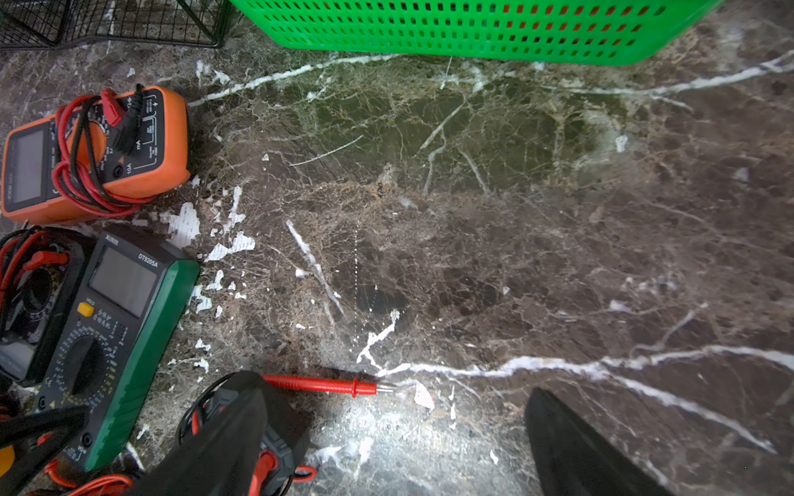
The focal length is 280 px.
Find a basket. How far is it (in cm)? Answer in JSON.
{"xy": [585, 32], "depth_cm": 16.1}
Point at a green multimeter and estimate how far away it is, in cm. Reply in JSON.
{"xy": [136, 286], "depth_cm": 22.1}
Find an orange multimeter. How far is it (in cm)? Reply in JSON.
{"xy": [147, 171], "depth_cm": 21.3}
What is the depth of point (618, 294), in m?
0.18
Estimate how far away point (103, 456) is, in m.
0.22
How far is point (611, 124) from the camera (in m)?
0.19
